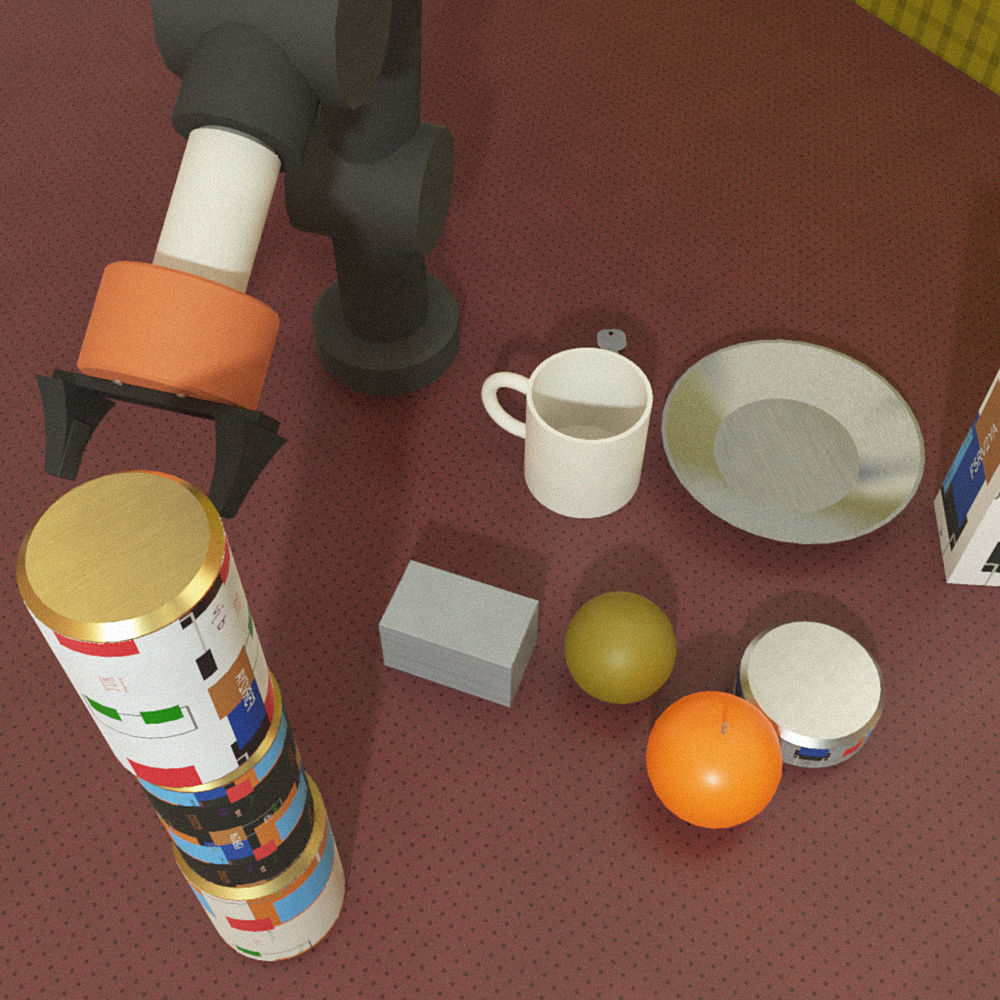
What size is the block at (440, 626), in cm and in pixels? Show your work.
Physical size ~ 9.1 cm
Endpoints: (387, 608), (530, 656)
Size in pixels = sqrt((530 - 387)**2 + (656 - 608)**2) = 151 px
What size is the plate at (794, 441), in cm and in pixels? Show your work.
Physical size ~ 17.7 cm
Endpoints: (667, 399), (918, 483)
Size in pixels = sqrt((918 - 667)**2 + (483 - 399)**2) = 265 px
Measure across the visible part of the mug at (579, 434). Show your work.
Physical size ~ 11.2 cm
Endpoints: (554, 355), (605, 514)
Size in pixels = sqrt((605 - 554)**2 + (514 - 355)**2) = 167 px
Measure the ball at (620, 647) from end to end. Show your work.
Physical size ~ 6.4 cm
Endpoints: (620, 592), (620, 703)
Size in pixels = 703 - 592 = 111 px
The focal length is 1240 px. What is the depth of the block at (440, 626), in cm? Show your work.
Depth = focal length * physical size / size in pixels = 1240 * 9.1 / 151 = 74.7 cm
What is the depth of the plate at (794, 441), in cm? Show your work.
Depth = focal length * physical size / size in pixels = 1240 * 17.7 / 265 = 82.8 cm
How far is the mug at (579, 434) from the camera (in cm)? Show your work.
Depth = focal length * physical size / size in pixels = 1240 * 11.2 / 167 = 83.2 cm
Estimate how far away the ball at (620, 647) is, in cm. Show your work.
Depth = focal length * physical size / size in pixels = 1240 * 6.4 / 111 = 71.5 cm
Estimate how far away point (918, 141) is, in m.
1.067
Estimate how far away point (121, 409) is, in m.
0.888
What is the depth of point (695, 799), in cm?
66.5
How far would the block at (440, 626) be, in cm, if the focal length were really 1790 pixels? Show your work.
Depth = focal length * physical size / size in pixels = 1790 * 9.1 / 151 = 107.9 cm
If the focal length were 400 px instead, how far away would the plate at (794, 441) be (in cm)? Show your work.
Depth = focal length * physical size / size in pixels = 400 * 17.7 / 265 = 26.7 cm
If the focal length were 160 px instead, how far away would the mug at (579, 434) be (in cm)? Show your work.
Depth = focal length * physical size / size in pixels = 160 * 11.2 / 167 = 10.7 cm
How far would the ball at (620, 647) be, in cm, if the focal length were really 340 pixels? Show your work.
Depth = focal length * physical size / size in pixels = 340 * 6.4 / 111 = 19.6 cm
